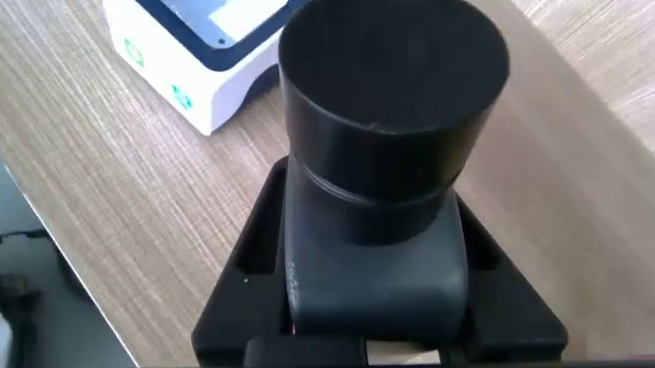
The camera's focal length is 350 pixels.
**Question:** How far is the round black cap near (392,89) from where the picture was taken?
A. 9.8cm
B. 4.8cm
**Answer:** B.

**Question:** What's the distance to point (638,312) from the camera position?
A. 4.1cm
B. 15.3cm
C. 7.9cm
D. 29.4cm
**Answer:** D.

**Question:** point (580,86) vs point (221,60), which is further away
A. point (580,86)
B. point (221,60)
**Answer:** A.

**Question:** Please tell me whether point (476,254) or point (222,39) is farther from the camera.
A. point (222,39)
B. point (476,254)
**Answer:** A.

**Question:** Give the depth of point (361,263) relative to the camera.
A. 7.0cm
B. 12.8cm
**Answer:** A.

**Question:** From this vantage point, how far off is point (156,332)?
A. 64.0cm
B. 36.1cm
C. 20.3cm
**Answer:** C.

